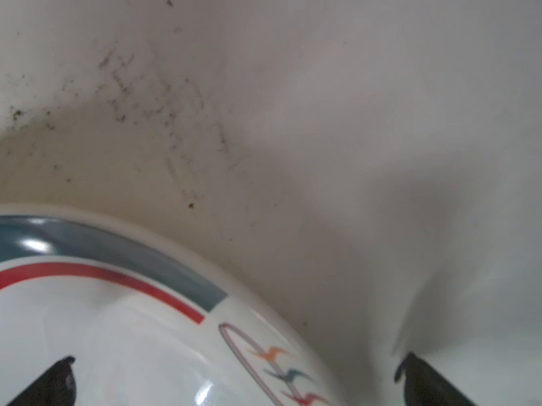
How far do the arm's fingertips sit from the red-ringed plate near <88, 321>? Around 0.055 m.
